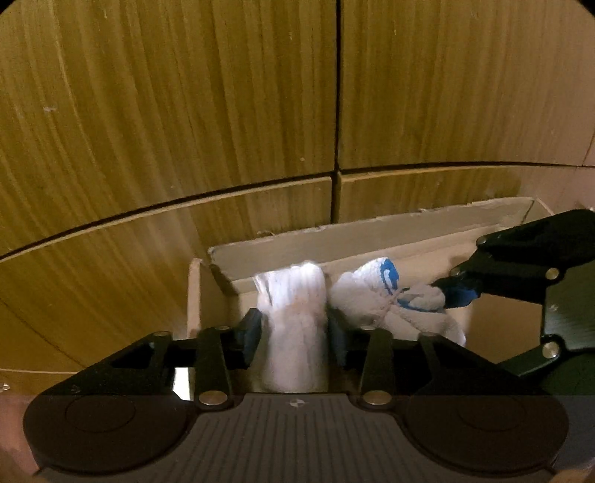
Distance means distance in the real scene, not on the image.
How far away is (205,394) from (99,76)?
0.132 m

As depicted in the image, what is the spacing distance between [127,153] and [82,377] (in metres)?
0.105

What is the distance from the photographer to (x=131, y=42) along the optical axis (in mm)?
76

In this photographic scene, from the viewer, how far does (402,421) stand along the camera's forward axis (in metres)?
0.050

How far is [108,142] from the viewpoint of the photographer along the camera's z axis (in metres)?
0.103

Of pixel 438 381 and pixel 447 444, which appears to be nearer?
pixel 447 444

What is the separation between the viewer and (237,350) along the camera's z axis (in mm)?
96

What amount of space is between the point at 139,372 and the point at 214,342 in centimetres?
3.1

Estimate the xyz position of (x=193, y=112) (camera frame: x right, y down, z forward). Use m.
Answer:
(-0.050, -0.066, 0.113)

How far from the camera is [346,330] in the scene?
0.104 meters

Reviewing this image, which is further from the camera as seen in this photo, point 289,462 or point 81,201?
point 81,201

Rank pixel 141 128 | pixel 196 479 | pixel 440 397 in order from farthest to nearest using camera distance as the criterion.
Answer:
1. pixel 141 128
2. pixel 440 397
3. pixel 196 479

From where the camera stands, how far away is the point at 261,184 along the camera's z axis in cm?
15.3

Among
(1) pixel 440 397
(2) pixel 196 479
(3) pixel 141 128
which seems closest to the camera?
(2) pixel 196 479

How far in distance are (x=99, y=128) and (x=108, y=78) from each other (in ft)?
0.083

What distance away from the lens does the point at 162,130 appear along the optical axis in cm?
11.3

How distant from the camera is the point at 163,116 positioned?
108mm

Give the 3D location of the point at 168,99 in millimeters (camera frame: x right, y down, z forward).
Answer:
(-60, -70, 102)

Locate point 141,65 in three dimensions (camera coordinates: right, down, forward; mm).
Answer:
(-70, -81, 86)

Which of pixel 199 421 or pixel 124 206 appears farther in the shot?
pixel 124 206

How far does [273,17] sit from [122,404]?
151 millimetres

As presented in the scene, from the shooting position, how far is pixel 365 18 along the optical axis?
9.9cm
